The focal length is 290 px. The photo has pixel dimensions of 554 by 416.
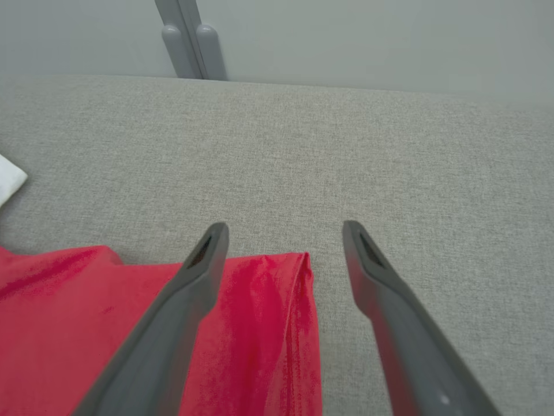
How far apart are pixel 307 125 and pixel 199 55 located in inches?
17.11

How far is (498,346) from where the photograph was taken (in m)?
0.17

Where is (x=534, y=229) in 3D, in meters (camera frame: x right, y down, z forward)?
(0.191, 0.016, 0.208)

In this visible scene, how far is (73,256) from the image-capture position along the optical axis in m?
0.17

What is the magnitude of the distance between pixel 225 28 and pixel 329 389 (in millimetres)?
574

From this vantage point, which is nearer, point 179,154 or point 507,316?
point 507,316

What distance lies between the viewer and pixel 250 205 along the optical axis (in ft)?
0.69

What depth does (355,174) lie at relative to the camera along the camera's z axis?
0.23 m

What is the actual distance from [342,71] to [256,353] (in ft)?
1.85

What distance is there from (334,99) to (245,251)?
0.17 m

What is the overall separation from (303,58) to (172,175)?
446 millimetres

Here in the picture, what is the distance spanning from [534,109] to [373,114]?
165mm

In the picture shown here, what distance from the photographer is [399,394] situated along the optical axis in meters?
0.06

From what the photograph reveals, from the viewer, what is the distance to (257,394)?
15.0 cm

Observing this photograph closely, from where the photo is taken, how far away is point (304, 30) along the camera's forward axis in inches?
19.86

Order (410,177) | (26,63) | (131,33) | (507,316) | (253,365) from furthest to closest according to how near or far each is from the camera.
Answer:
(26,63)
(131,33)
(410,177)
(507,316)
(253,365)

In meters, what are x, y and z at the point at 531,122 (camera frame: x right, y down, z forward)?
(0.240, -0.080, 0.264)

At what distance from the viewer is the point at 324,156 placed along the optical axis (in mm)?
235

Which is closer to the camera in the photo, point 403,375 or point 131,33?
point 403,375

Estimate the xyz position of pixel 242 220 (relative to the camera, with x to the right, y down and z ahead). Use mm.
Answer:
(-25, 9, 206)

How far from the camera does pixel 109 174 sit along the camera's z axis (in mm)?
224

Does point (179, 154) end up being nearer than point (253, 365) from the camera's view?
No

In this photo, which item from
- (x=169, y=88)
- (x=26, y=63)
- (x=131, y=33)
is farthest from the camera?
(x=26, y=63)
